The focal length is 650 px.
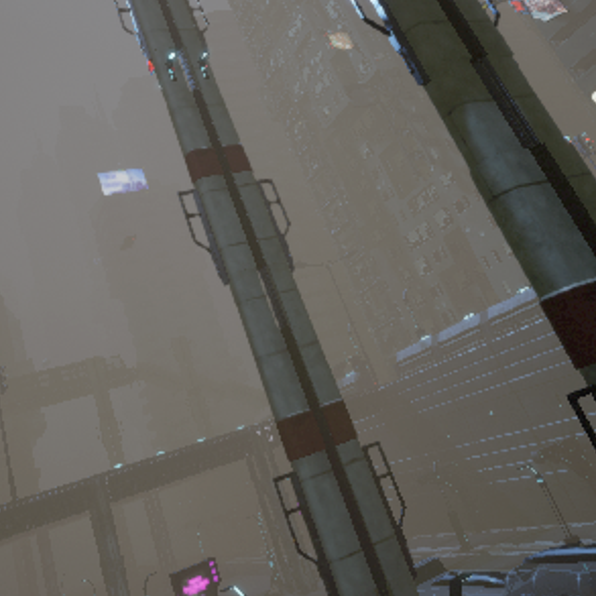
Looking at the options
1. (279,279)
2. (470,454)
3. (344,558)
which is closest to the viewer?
(344,558)

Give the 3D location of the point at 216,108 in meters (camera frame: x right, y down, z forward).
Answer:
(-2.89, -6.85, 22.66)

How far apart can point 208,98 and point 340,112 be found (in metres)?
56.7

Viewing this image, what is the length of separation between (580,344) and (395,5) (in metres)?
6.79

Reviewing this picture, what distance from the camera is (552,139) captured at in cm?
1252

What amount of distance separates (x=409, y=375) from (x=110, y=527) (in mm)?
27296

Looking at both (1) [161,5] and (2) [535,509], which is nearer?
(1) [161,5]

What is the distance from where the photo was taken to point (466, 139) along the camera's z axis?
1199cm

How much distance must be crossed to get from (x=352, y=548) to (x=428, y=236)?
5806 cm

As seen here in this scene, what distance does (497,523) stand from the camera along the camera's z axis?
5635cm

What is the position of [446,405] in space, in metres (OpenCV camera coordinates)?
(11.19, 7.75, 57.27)

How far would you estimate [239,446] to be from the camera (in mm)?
55533

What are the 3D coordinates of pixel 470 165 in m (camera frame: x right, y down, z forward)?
(3.03, -2.44, 12.08)

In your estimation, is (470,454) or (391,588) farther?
(470,454)

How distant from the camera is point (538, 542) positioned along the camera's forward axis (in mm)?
48227

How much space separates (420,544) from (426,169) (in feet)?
123

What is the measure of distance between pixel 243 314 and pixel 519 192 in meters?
10.9

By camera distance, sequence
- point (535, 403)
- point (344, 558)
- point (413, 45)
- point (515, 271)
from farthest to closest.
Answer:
1. point (515, 271)
2. point (535, 403)
3. point (344, 558)
4. point (413, 45)

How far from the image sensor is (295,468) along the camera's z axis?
19.9m

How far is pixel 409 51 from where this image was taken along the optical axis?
40.1ft

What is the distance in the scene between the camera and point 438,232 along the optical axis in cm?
7312

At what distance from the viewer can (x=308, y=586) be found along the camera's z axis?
180ft

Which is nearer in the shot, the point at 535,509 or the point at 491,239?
the point at 535,509
